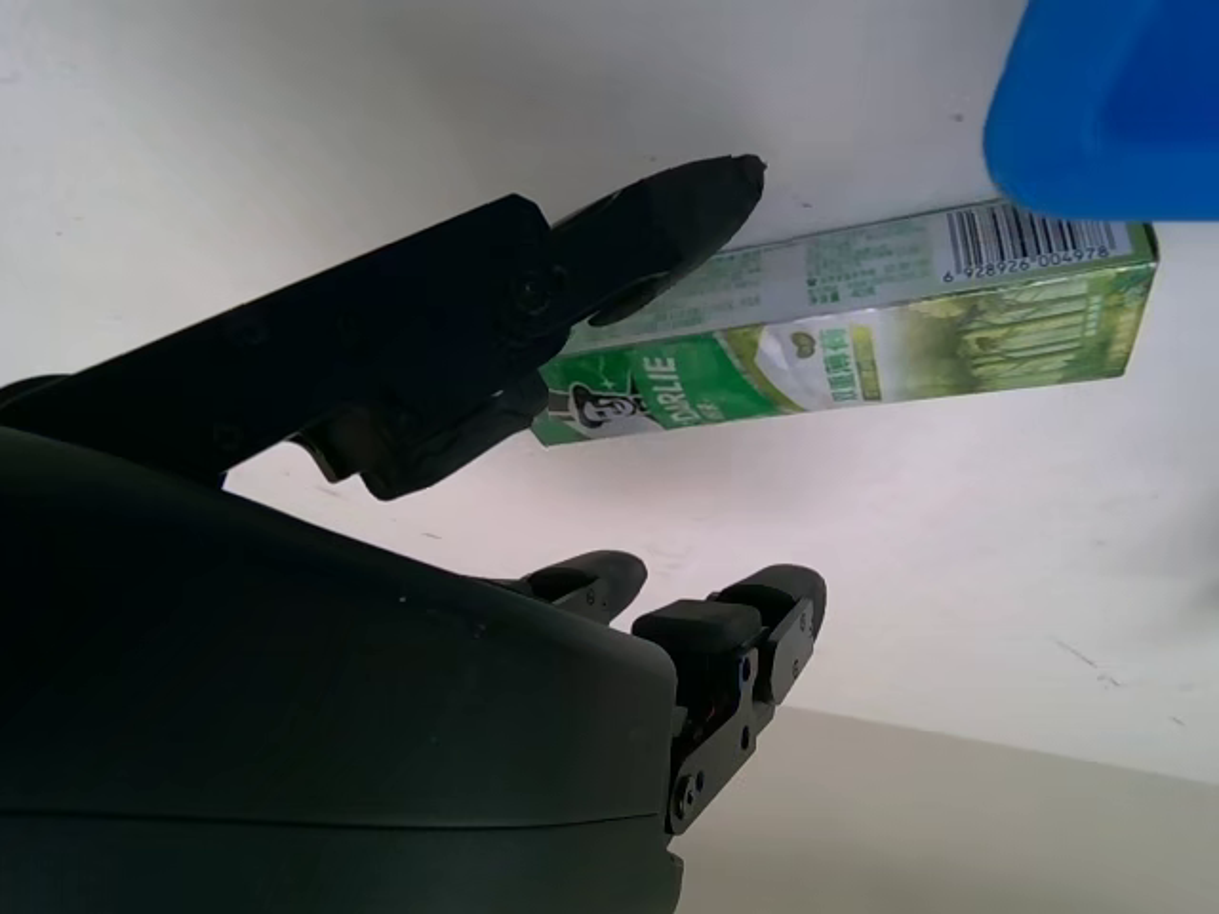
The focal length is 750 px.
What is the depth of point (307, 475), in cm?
31.8
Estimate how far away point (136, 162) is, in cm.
18.1
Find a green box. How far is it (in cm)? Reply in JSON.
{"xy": [987, 296], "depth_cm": 15.4}
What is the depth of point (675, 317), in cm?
17.6
